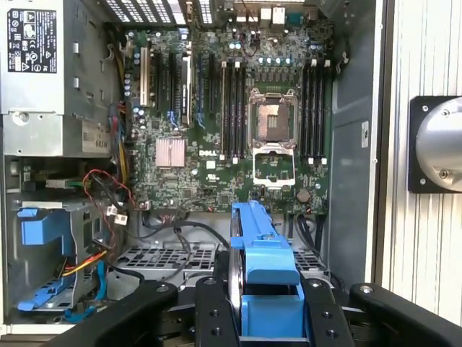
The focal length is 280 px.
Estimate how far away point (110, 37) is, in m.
0.397
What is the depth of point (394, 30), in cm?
29.2
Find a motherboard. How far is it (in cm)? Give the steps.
Location: (228, 101)
Opposite edges: (128, 110), (330, 114)
Span in pixels = sqrt((330 - 128)**2 + (114 - 110)**2) = 202 px
True span ~ 31.5 cm
Depth = focal length * true span / span in pixels = 280 * 31.5 / 202 = 43.7 cm
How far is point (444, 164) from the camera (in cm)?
42.8
